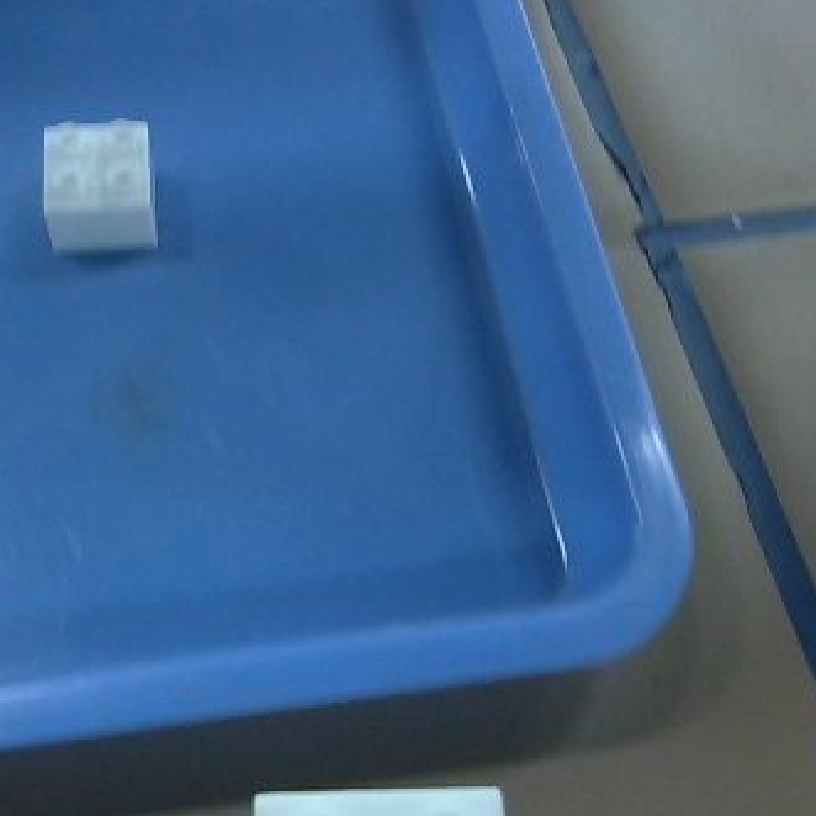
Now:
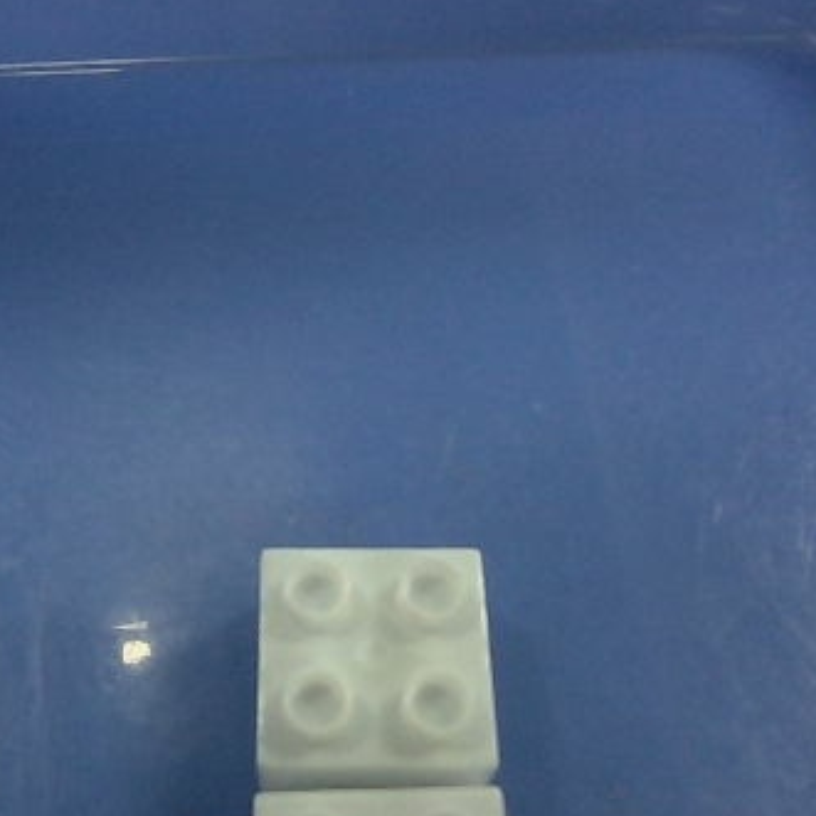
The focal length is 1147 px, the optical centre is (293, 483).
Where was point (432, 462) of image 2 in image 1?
[143, 110]
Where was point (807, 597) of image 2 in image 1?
[324, 156]
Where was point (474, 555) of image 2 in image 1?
[146, 126]
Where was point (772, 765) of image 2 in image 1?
[299, 223]
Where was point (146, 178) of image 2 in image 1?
out of view
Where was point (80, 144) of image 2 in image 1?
out of view
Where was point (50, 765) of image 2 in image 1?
out of view
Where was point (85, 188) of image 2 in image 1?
out of view
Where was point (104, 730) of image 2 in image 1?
out of view
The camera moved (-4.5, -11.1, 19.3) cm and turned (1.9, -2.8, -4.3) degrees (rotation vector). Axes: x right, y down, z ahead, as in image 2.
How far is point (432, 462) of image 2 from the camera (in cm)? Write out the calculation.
Match in image 1: (143, 110)
Lens distortion: small
Without the rotation = (143, 110) rotated by (-1.9, 2.8, 4.3) degrees = (227, 145)
Disparity in y = 145 - 462 = -317 px
Pixels from centre = 145 - 483 = -338 px
Depth = (focal length · move down - pixels from centre · move ahead) / disparity = (1147 · (-11.1) - (-338) · 19.3) / (-317) = (-12731.7 - (-6523.4)) / (-317) = -6208.3 / (-317) = 19.6 cm
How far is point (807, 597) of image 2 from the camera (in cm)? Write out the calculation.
Match in image 1: (324, 156)
Lens distortion: small
Without the rotation = (324, 156) rotated by (-1.9, 2.8, 4.3) degrees = (403, 201)
Disparity in x = 403 - 807 = -404 px
Pixels from centre = 403 - 293 = 110 px
Depth = (focal length · move right - pixels from centre · move ahead) / disparity = (1147 · (-4.5) - 110 · 19.3) / (-404) = (-5161.5 - 2123) / (-404) = -7284.5 / (-404) = 18.0 cm
